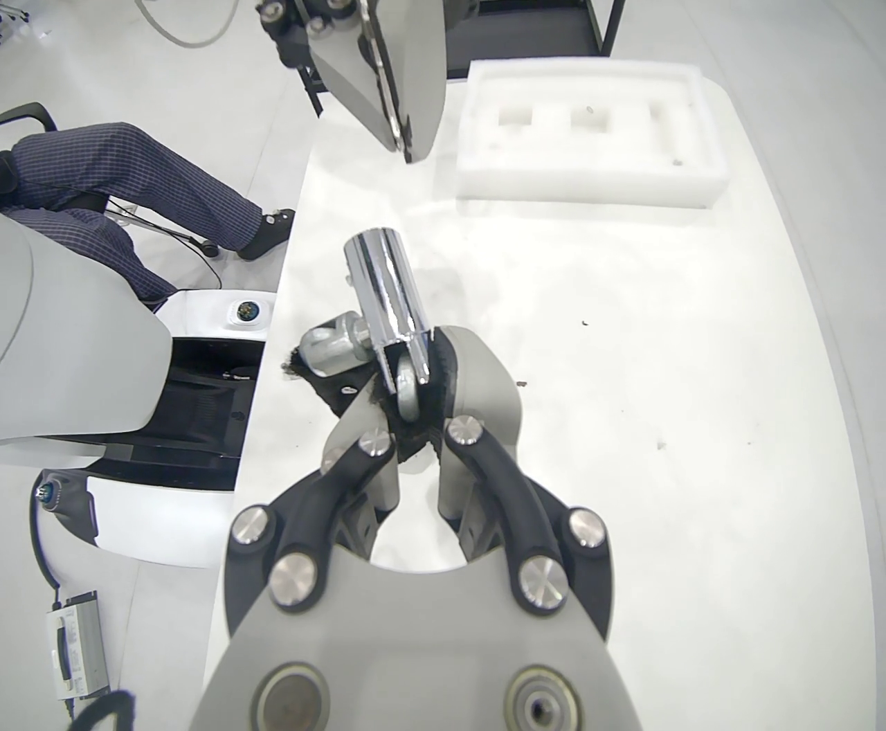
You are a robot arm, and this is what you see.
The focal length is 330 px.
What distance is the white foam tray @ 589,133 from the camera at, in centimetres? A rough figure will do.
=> 38 centimetres.
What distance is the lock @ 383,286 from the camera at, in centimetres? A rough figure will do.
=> 10 centimetres.
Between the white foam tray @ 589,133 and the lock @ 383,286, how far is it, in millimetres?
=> 424 millimetres.
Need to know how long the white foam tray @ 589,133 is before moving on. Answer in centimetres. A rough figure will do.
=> 30 centimetres.
